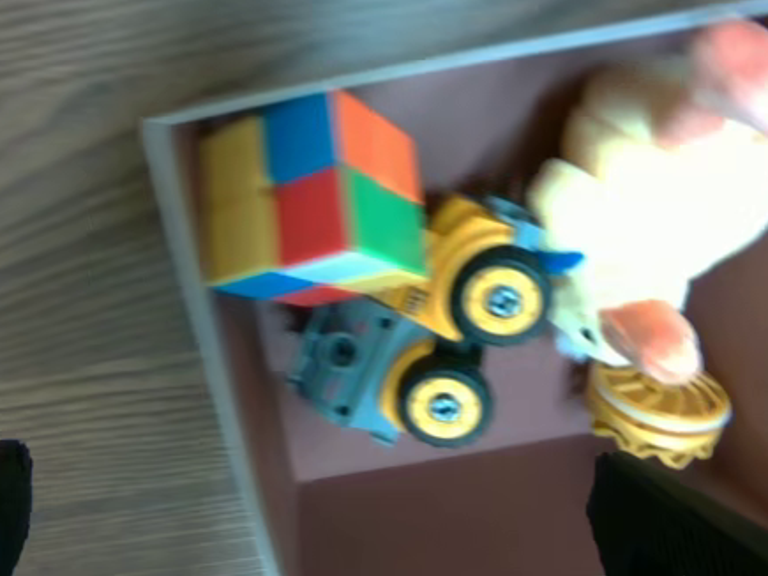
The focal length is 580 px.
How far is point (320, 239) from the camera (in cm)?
15.1
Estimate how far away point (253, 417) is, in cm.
19.7
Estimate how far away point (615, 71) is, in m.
0.184
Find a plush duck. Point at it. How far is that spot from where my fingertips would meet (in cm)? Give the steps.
Where the fingertips would meet: pixel (307, 470), depth ≈ 9.5 cm
Plush duck: pixel (694, 122), depth ≈ 14.8 cm
Ahead = object depth - fingertip depth = 14.8 - 9.5 = 5.3 cm
Right of the fingertips ≈ 10.0 cm
Down from the fingertips ≈ -7.1 cm
Straight-line distance = sqrt(ahead^2 + right^2 + down^2) = sqrt(5.3^2 + 10.0^2 + (-7.1)^2) = 13.4 cm
